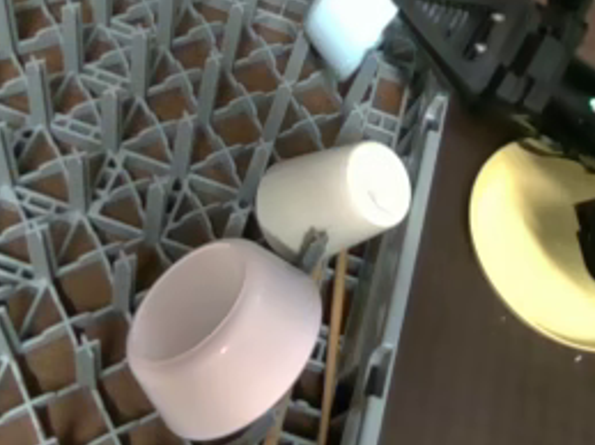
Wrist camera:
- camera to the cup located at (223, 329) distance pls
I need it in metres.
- 0.395 metres
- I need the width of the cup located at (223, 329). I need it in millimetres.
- 107 millimetres
